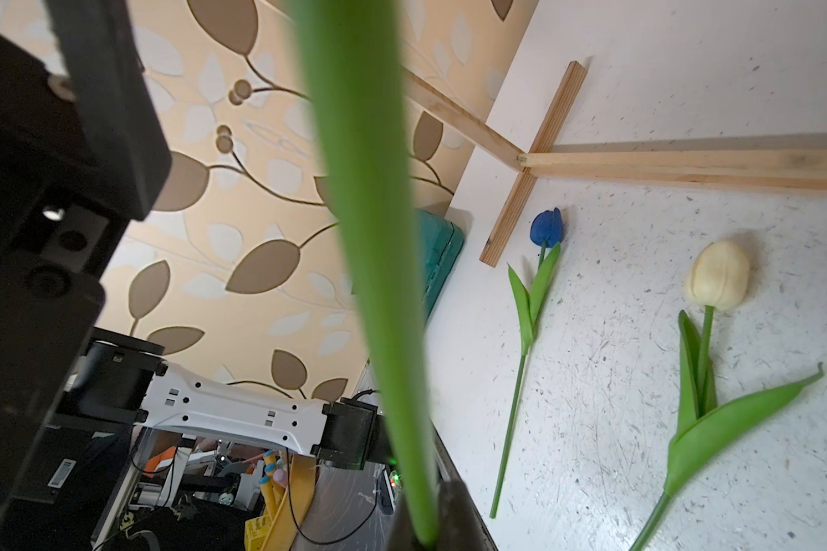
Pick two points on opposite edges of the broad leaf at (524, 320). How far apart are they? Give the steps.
Real span ≈ 8.2 cm
Opposite edges: (517, 274), (529, 347)
Apparent span = sqrt((529 - 517)^2 + (347 - 274)^2) = 74 px
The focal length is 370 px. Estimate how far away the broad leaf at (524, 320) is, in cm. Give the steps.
Distance from the camera = focal length * real span / apparent span = 370 * 8.2 / 74 = 41.0 cm
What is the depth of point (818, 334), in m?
0.215
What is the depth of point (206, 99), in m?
0.617
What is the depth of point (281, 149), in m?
0.668
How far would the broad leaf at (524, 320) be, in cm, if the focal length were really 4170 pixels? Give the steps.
Distance from the camera = focal length * real span / apparent span = 4170 * 8.2 / 74 = 462.1 cm
